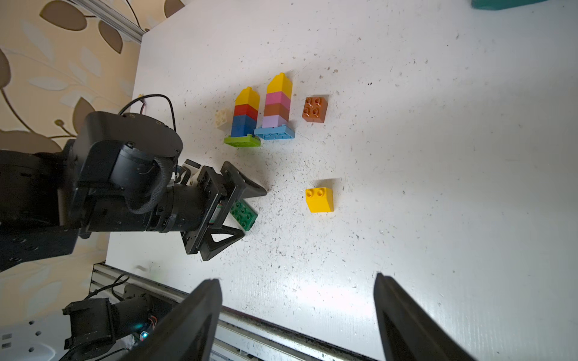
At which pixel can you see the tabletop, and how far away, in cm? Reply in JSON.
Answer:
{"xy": [438, 155], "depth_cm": 24.9}

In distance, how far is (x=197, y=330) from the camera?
0.08m

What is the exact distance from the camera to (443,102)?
0.26m

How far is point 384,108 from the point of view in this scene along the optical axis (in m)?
0.29

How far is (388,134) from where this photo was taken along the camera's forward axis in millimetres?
279

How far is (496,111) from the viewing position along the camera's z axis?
230 mm

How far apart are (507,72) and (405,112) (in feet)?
0.35

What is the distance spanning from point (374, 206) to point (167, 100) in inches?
23.10

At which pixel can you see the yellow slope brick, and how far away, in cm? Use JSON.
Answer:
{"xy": [320, 200], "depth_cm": 28.0}

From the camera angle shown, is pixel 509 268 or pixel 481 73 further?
pixel 481 73

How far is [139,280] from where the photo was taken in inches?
19.40

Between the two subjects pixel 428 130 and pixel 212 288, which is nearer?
pixel 212 288

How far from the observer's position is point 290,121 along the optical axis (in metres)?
0.36

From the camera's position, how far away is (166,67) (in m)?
0.59

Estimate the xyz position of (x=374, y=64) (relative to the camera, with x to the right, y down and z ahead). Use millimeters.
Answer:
(122, -156, 304)

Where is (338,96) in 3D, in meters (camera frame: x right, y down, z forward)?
(0.072, -0.119, 0.323)

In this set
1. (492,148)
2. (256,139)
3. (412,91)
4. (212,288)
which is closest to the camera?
(212,288)

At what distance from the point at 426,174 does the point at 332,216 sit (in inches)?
5.12

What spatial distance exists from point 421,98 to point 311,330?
333 mm
